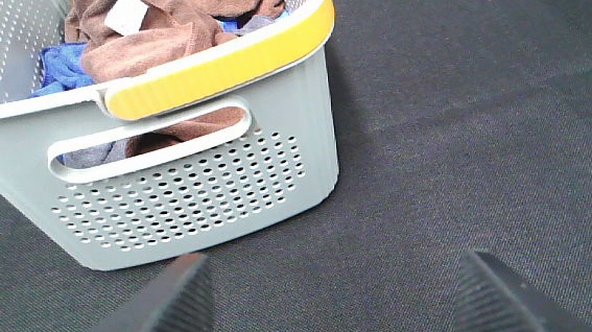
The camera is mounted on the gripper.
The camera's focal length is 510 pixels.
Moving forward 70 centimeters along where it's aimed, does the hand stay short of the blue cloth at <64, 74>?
No.
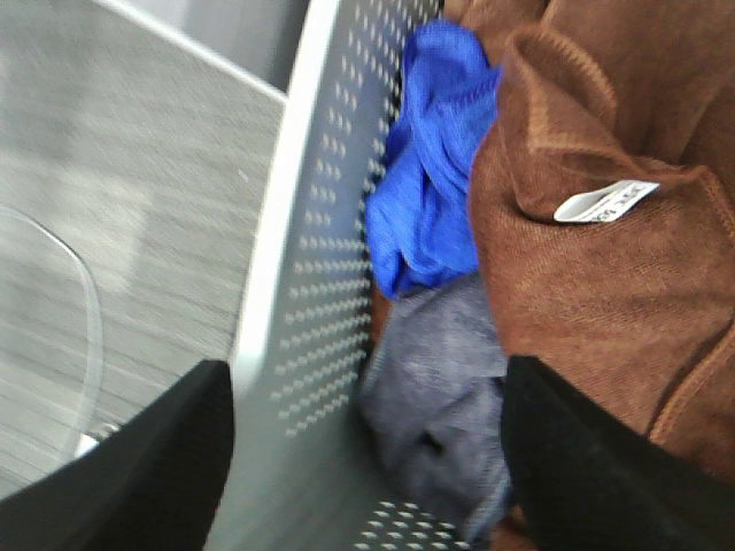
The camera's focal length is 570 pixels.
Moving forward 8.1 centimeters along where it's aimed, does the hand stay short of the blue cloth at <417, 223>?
Yes.
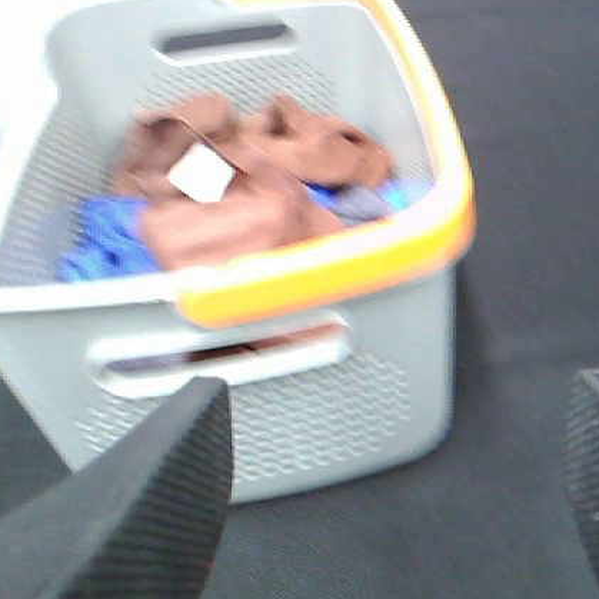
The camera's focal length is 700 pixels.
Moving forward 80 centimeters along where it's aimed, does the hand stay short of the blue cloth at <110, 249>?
No.
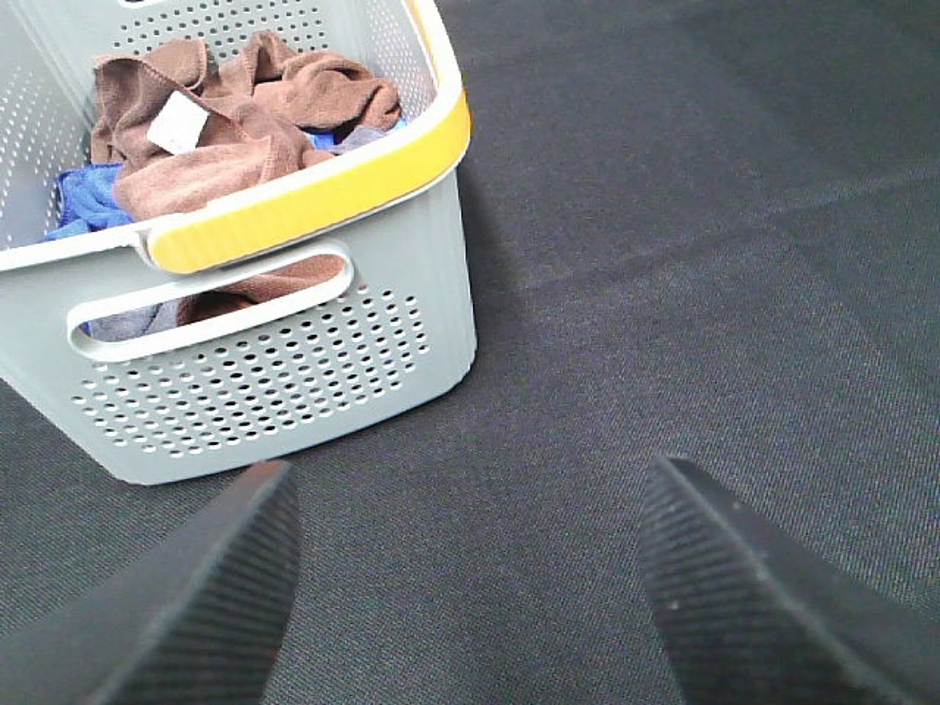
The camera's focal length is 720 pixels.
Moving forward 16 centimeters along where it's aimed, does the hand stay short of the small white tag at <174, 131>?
Yes.
